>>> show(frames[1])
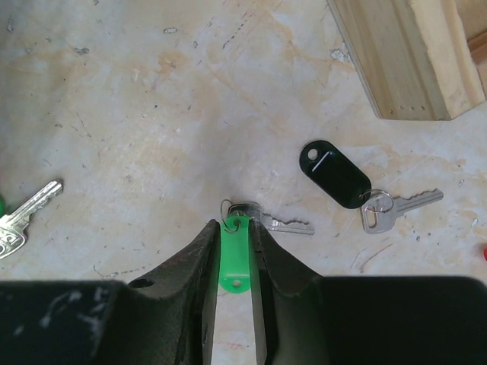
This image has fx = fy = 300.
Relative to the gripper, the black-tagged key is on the right.
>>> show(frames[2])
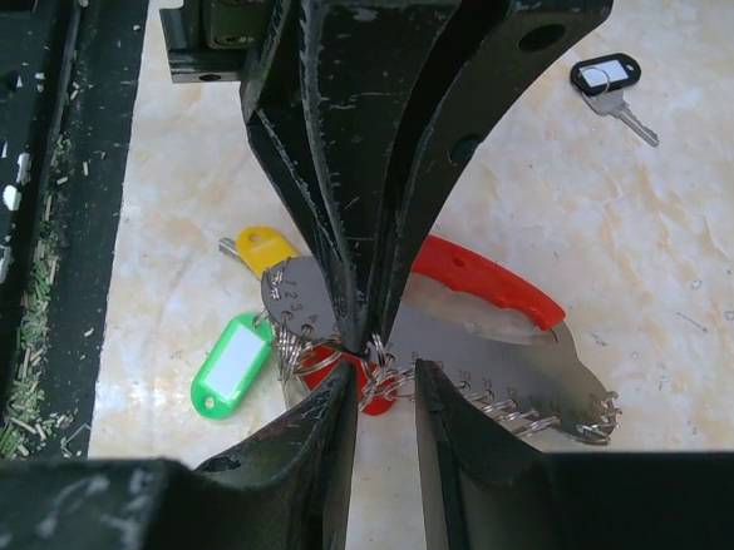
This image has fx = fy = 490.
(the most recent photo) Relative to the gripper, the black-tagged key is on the right.
